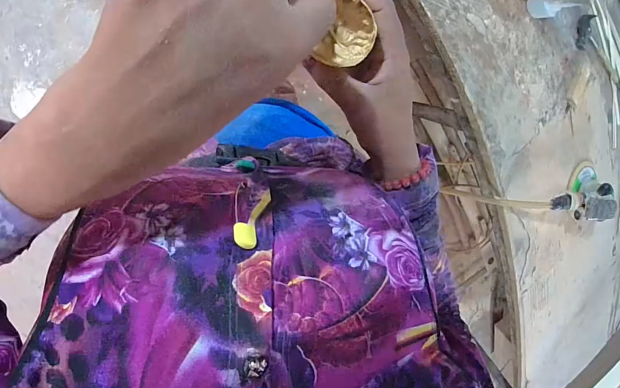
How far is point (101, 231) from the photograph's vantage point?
18.0 centimetres

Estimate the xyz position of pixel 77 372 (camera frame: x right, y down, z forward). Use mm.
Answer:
(-104, 86, 128)

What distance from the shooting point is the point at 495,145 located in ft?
1.653

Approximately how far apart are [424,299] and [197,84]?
176mm

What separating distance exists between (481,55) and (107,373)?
559 millimetres

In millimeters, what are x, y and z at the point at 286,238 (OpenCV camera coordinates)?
(-13, 25, 200)

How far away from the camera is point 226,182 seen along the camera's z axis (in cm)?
22.6

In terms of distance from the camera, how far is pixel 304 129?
0.361m

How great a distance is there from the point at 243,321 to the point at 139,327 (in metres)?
0.051

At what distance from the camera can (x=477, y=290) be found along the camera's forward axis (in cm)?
167.0

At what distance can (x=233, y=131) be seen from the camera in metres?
0.316

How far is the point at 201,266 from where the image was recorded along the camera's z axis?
17.7 centimetres

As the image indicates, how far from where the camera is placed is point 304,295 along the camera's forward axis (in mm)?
181

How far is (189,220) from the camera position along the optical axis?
0.629ft

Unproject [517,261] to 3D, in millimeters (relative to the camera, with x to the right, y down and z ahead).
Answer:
(400, 116, 587)

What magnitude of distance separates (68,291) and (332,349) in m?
0.143

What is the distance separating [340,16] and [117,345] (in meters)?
0.247

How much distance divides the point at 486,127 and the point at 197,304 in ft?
1.589
